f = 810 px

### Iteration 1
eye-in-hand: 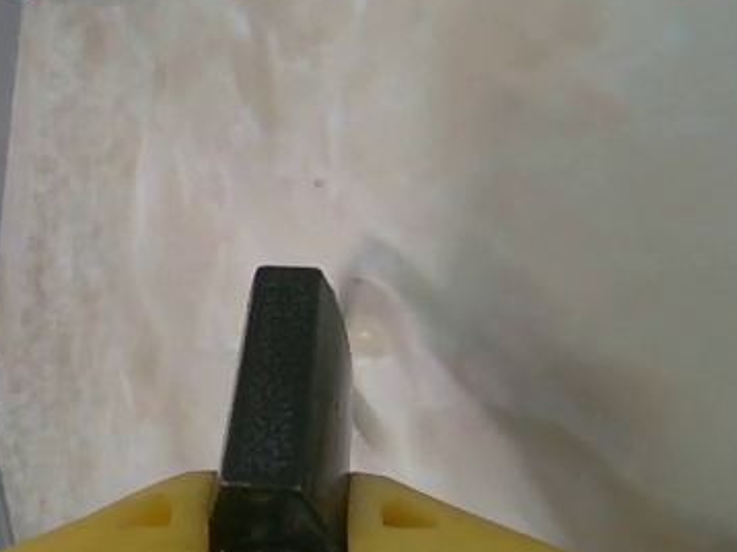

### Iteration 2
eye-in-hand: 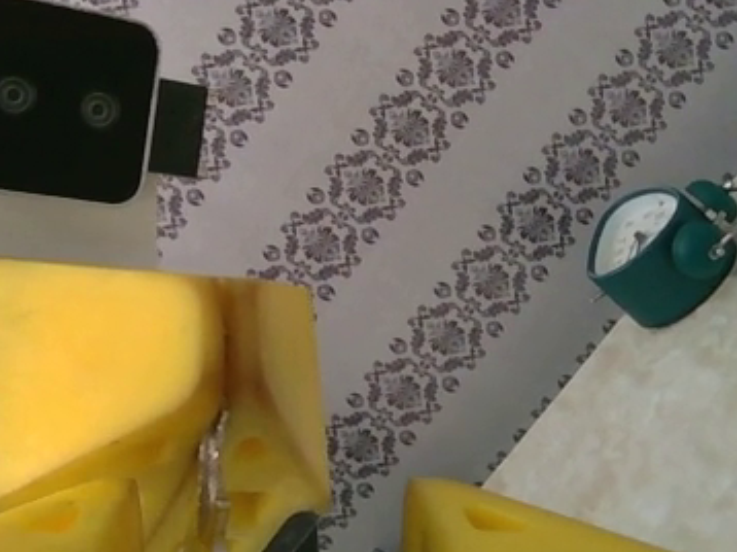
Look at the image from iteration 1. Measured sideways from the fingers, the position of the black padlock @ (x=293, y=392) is 0.2 centimeters right.
